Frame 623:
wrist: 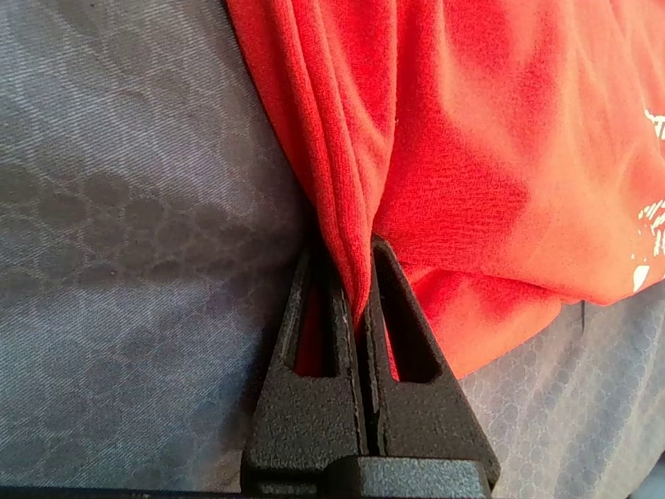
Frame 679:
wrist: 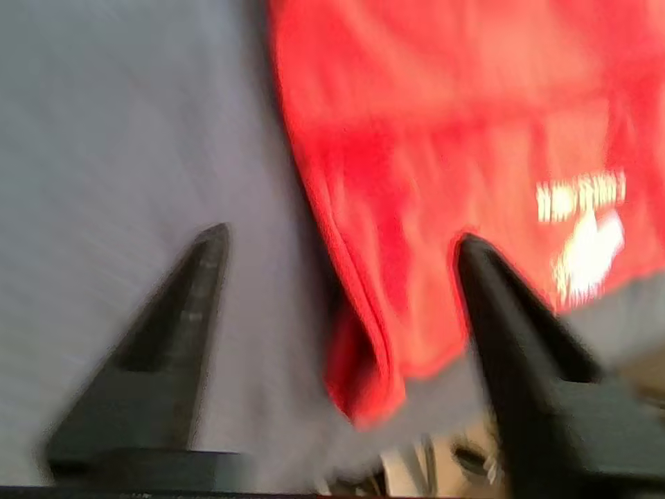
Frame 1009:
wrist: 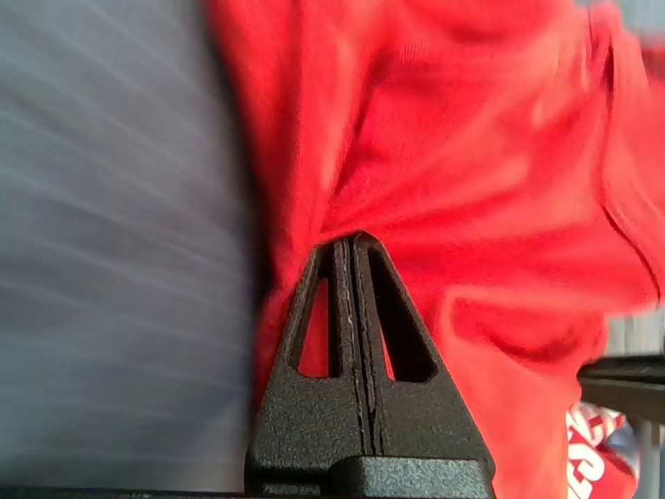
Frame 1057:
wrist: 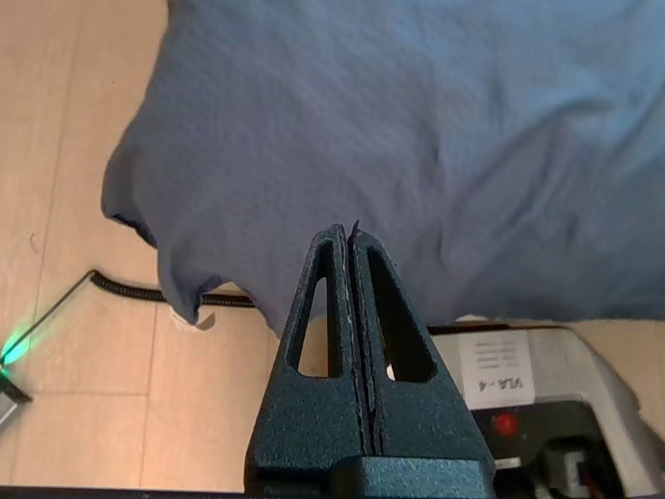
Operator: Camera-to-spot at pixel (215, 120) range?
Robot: 28.6 centimetres.
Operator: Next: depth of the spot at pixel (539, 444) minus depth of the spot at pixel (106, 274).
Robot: -26.0 centimetres.
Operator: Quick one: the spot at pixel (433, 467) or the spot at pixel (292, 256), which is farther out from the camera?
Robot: The spot at pixel (292, 256).
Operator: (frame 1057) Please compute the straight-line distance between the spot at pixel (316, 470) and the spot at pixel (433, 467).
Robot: 1.7 centimetres.
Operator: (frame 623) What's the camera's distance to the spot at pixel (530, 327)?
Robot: 15.2 centimetres.
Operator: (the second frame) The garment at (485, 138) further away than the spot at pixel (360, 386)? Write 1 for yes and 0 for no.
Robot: 1
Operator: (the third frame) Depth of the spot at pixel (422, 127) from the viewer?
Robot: 12.2 centimetres.
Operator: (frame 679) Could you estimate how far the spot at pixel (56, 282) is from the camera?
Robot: 14.1 centimetres.
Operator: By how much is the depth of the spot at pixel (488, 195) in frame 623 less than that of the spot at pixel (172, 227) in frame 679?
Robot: 4.2 centimetres.
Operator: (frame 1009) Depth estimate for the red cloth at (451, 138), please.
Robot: 12.6 centimetres.
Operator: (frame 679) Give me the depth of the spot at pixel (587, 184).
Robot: 30.6 centimetres.
